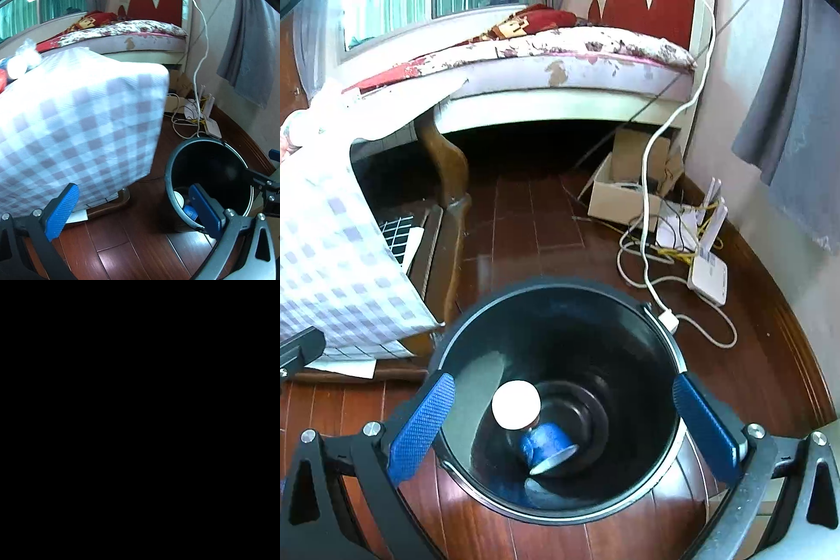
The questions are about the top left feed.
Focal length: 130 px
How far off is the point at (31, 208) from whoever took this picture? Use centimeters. 15.0 cm
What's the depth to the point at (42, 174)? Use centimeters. 12.0 cm
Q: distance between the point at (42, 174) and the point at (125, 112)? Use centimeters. 12.1 cm
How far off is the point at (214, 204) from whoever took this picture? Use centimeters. 7.4 cm
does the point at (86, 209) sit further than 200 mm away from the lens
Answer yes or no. yes
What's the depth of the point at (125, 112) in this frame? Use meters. 0.130 m
